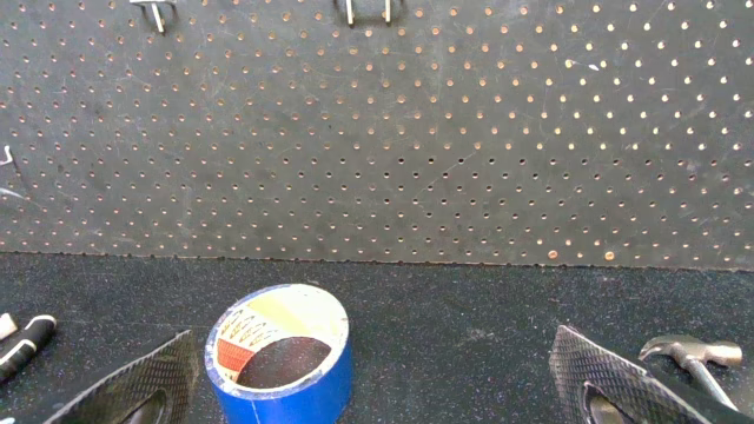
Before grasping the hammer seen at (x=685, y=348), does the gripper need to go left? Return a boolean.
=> False
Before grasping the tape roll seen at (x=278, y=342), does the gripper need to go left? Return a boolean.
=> True
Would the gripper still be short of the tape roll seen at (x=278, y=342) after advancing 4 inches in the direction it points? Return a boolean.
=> True
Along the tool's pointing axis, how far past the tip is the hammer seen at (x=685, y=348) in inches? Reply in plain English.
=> The along-axis distance from the fingertips to the hammer seen at (x=685, y=348) works out to 4.6 inches.
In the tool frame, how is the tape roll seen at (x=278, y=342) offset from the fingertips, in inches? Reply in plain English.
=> In the end effector's own frame, reaching the tape roll seen at (x=278, y=342) takes a move of 3.1 inches left, 6.1 inches down and 5.6 inches forward.
